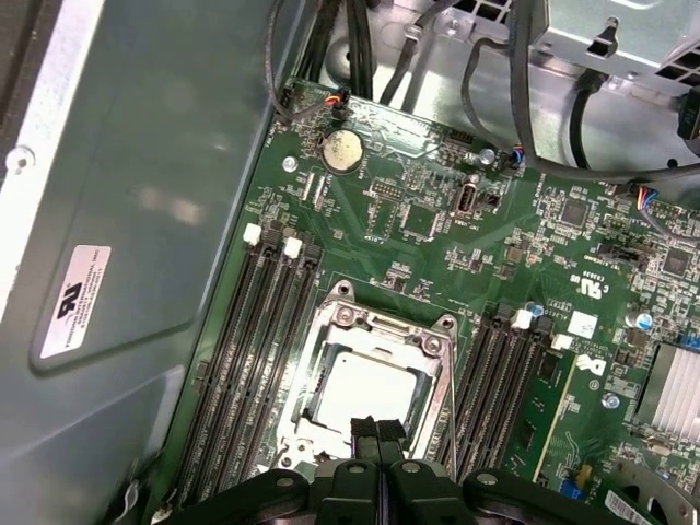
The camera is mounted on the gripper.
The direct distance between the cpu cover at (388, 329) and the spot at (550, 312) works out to 3.3 in.
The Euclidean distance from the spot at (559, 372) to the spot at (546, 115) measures 5.4 in.
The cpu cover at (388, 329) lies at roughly 8.5 in from the camera.
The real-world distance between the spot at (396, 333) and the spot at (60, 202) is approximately 6.1 in.
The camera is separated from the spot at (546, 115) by 9.2 in.
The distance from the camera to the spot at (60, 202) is 3.8 in.
